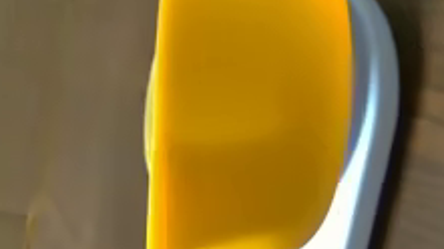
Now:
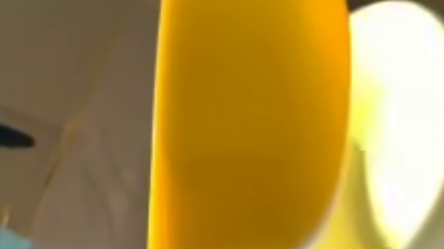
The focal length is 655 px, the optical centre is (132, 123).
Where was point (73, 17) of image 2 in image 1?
[13, 114]
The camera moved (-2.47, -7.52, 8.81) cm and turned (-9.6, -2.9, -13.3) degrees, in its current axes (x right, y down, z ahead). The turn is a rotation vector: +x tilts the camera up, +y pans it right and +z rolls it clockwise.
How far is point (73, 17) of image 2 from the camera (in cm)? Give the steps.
In image 1: (13, 114)
Lens distortion: small
Corrected for the turn = (13, 114) rotated by (9.6, 2.9, 13.3) degrees = (63, -19)
Parallax in y = -19 − 17 = -36 px
Pixels from centre = -19 − 123 = -142 px
Depth = (focal length × move down − pixels from centre × move ahead) ÷ parallax = (655 × (-7.52) − (-142) × 8.81) ÷ (-36) = (-4925.6 − (-1251.02)) ÷ (-36) = -3674.58 ÷ (-36) = 102.1 cm
